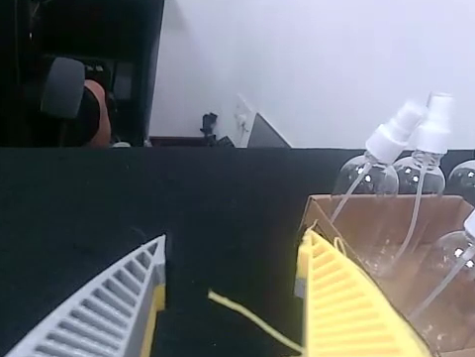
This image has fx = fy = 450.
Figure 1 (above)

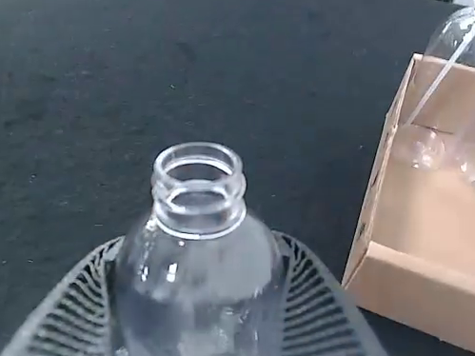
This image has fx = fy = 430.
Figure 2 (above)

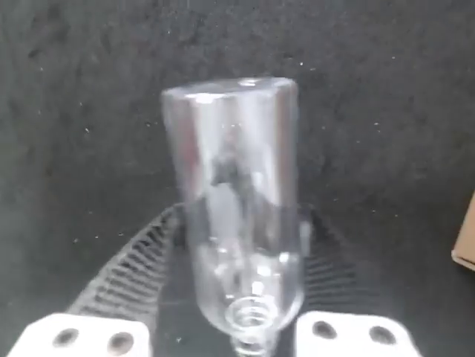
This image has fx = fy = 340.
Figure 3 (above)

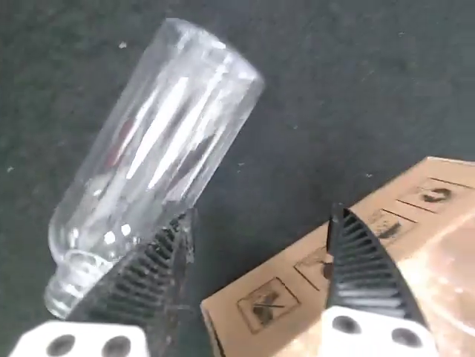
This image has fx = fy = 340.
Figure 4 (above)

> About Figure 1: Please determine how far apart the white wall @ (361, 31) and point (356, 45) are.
~0.036m.
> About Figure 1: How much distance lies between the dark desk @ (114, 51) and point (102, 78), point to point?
~0.141m.
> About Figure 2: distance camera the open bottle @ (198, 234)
~0.105m.
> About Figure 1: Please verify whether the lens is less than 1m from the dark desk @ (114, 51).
No.
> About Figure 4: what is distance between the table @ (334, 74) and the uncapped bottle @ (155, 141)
~0.086m.
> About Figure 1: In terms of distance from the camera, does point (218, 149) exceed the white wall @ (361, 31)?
No.
